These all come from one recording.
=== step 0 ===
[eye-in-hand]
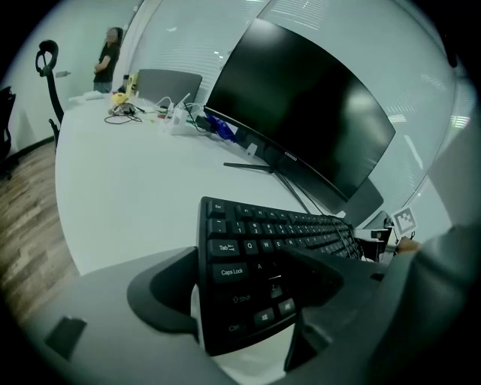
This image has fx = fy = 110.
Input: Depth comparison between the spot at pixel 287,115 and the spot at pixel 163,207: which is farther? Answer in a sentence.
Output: That would be the spot at pixel 287,115.
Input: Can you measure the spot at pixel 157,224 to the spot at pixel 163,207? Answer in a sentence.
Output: They're about 1.3 in apart.
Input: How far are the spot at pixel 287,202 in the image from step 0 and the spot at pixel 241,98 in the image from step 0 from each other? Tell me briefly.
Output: About 13.3 in apart.
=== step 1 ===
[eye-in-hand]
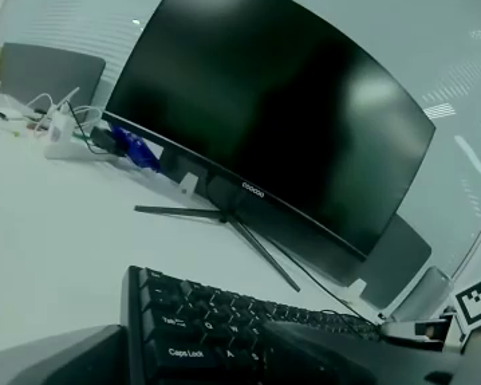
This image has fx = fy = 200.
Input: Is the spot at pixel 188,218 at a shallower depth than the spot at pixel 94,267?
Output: no
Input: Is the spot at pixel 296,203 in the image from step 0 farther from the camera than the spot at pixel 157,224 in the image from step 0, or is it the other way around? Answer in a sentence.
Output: The spot at pixel 296,203 in the image from step 0 is farther.
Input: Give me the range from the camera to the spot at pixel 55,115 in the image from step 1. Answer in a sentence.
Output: It's 10.7 in away.
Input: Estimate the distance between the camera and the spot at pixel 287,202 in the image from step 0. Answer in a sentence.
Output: I'd estimate 13.3 in.
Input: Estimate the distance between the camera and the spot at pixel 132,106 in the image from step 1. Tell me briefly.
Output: 12.2 in, roughly.
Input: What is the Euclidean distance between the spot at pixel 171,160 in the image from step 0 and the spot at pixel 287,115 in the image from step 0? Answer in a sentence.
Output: It's about 12.8 in.
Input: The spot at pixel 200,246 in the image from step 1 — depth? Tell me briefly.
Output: Somewhere near 12.2 in.
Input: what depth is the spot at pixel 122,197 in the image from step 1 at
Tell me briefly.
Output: Around 12.1 in.
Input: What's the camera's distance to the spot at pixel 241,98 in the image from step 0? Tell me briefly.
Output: Approximately 10.4 in.
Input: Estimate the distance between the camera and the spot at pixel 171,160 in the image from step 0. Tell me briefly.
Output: Estimated at 9.4 in.
